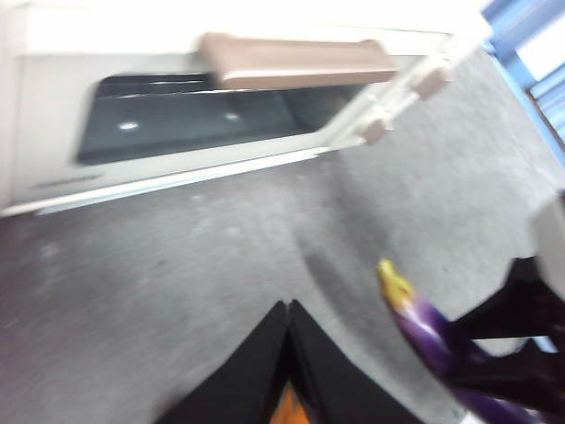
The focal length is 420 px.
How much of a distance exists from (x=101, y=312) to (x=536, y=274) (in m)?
0.30

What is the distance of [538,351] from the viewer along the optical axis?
243 millimetres

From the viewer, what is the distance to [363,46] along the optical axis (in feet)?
0.85

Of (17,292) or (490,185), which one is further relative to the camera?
(490,185)

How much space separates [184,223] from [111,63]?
191 mm

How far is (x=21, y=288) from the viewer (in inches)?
11.13

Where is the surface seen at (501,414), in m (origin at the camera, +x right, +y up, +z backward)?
(0.135, -0.125, -0.256)

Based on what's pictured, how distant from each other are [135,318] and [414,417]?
0.28 m

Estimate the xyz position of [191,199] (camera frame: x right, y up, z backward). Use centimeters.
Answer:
(-8.2, 1.2, -37.9)

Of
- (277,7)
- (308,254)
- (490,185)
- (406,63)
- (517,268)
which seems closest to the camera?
(277,7)

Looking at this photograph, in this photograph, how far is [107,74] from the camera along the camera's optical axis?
195 mm

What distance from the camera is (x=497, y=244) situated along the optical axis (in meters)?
0.60

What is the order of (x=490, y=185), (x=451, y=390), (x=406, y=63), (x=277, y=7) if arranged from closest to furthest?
1. (x=277, y=7)
2. (x=451, y=390)
3. (x=406, y=63)
4. (x=490, y=185)

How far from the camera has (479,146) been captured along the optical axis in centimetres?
70.6

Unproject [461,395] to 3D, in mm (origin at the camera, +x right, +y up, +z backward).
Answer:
(115, -118, -269)

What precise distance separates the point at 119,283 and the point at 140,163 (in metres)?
0.09

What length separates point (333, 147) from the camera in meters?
0.47

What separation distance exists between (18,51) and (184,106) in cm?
22.6

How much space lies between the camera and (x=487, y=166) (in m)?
0.69

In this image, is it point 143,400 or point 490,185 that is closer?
point 143,400

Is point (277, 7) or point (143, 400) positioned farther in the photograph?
point (143, 400)

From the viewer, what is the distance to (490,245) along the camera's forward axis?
0.59 m

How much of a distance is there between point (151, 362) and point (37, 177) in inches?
5.83
